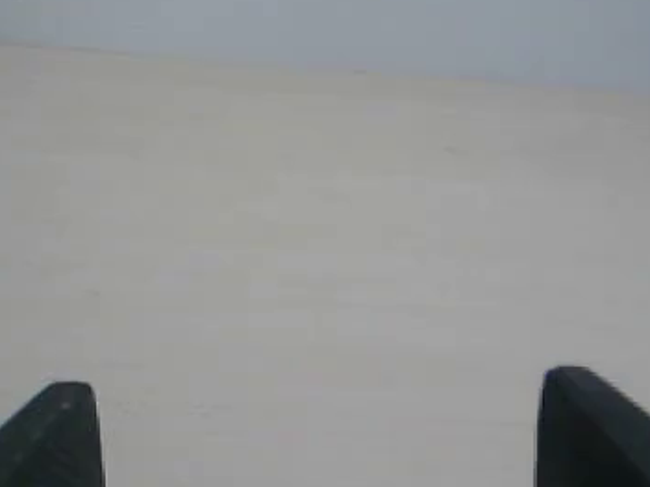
Input: Tell me the distance from the viewpoint to the point at (426, 2).
1. 0.421 m 2. 0.266 m 3. 0.169 m 4. 0.665 m
Output: 4.
Input: The point at (276, 200) vs the point at (545, 163): is the first one nearer the camera?
1. Yes 2. No
Output: 1.
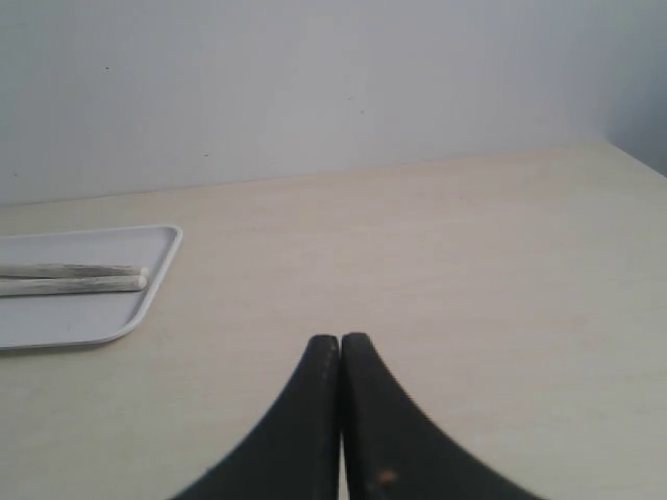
Input: Tell me the distance from the viewpoint to the point at (24, 185).
1. 3.178 m 2. 0.672 m 3. 1.462 m 4. 0.309 m
Output: 2.
Input: The point at (32, 171) vs the point at (101, 282): is the first one nearer the camera?
1. No 2. Yes
Output: 1.
